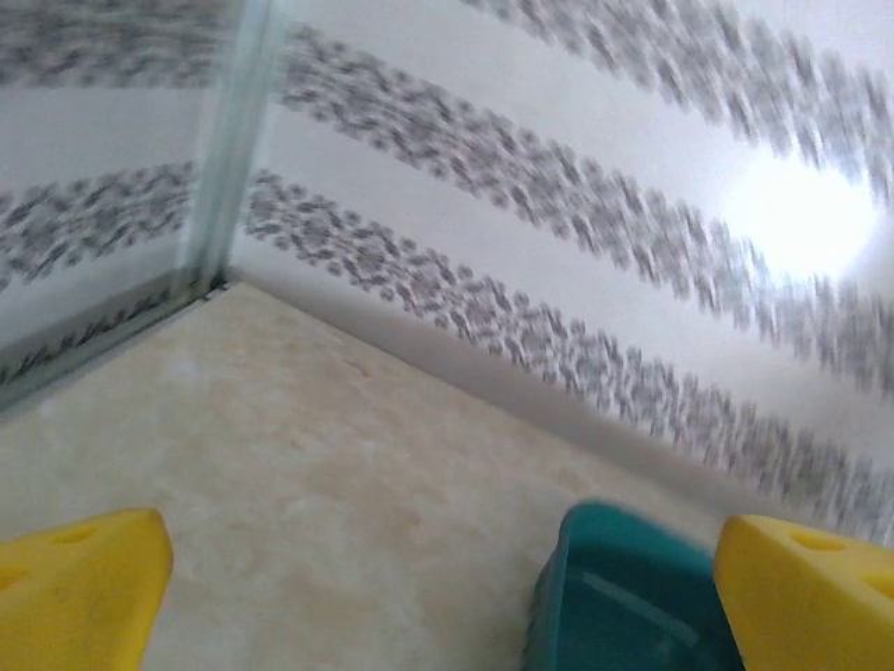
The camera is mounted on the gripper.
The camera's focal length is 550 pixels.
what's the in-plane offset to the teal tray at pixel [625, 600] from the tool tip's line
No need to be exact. Right 5 in; down 10 in.
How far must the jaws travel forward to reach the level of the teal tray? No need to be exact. 8 in.
